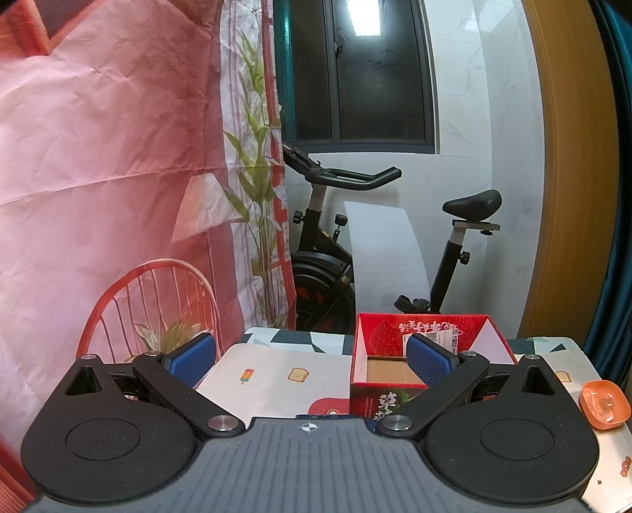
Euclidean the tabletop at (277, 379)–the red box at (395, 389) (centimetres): 30
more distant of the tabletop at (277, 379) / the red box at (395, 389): tabletop
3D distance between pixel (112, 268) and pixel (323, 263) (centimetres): 92
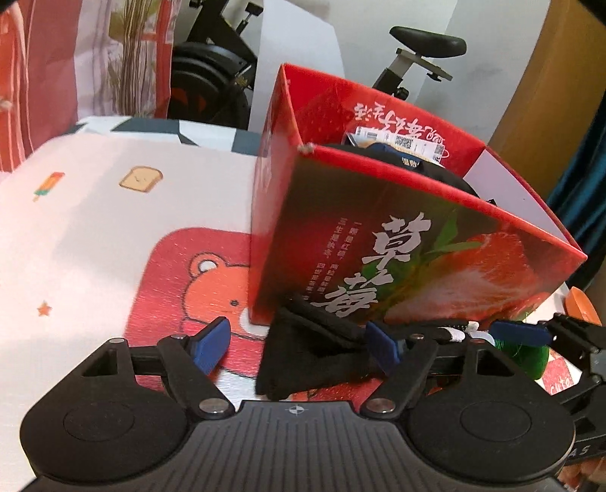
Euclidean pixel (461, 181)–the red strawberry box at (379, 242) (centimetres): 24
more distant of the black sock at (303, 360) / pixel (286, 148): black sock at (303, 360)
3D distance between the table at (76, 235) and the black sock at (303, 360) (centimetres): 21
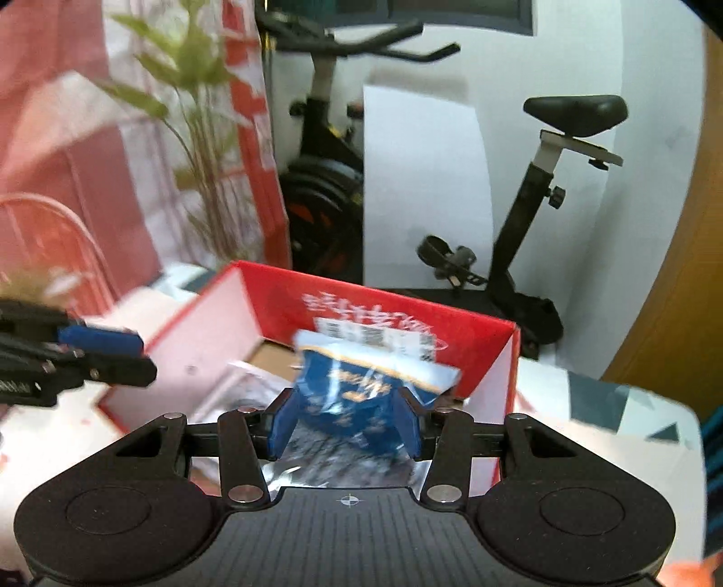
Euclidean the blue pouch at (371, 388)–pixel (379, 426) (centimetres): 4
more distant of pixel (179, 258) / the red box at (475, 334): pixel (179, 258)
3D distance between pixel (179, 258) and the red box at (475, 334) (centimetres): 60
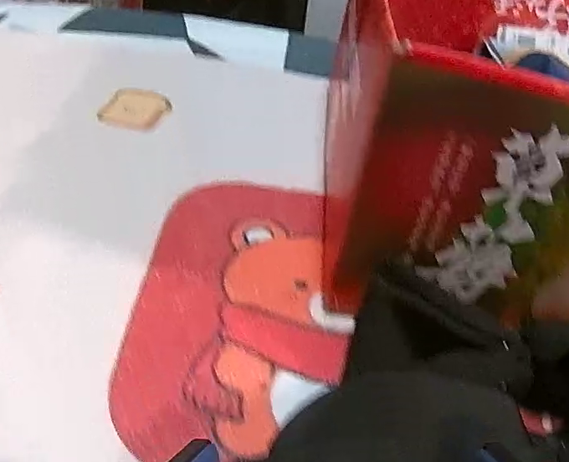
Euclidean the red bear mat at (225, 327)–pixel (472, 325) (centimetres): 10
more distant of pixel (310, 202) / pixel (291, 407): pixel (310, 202)
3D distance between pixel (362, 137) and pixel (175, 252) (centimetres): 11
